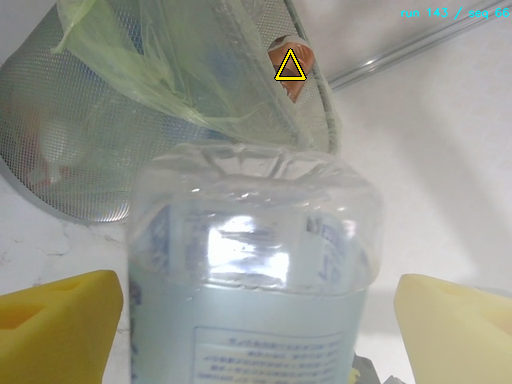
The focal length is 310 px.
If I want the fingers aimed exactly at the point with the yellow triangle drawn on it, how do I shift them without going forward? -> 1.2 inches right; 1.0 inches up
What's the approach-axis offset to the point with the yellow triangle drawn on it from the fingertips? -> 11.5 inches
